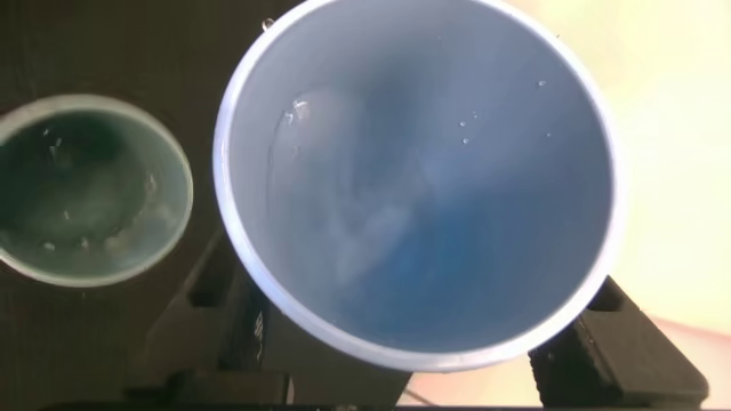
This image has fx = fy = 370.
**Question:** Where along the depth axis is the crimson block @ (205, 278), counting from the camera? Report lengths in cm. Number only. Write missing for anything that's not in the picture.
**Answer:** missing

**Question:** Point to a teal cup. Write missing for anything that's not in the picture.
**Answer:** (93, 187)

